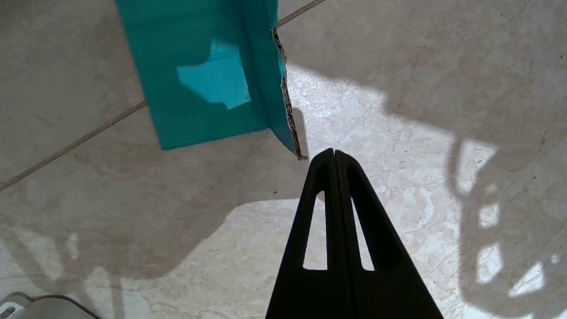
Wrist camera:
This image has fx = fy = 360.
<question>What's the distance from my viewpoint to the pale tiled floor near [447, 45]? Round it. Tell me briefly.</question>
<answer>It's 0.21 meters away.</answer>
<question>Range to the surface at [145, 290]? Round it. Tell me briefly.</question>
<answer>Roughly 0.24 meters.</answer>
<question>Which would the camera see as farther away: the surface at [490, 265] or the surface at [103, 195]? Tell me briefly.</question>
<answer>The surface at [490, 265] lies farther out.</answer>
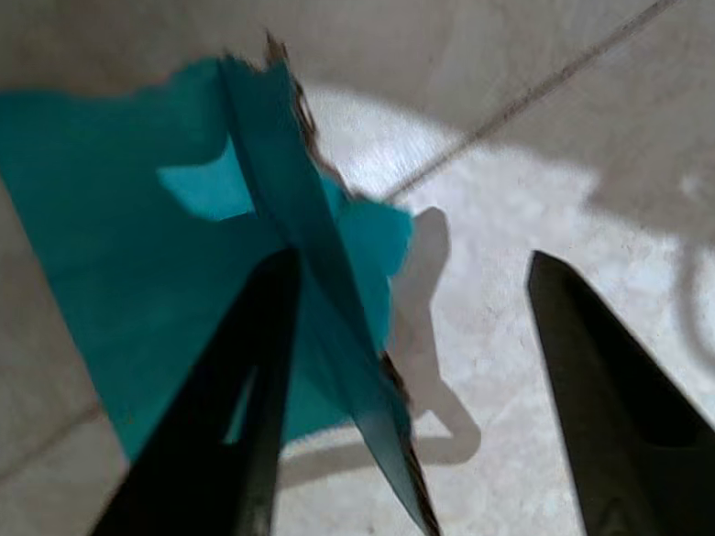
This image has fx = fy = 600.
<question>What's the distance from my viewpoint to the pale floor tiles near [695, 137]? Round it. Tell me briefly.</question>
<answer>It's 0.18 meters away.</answer>
<question>Range to the surface at [341, 114]? Round it. Tell me briefly.</question>
<answer>Roughly 0.15 meters.</answer>
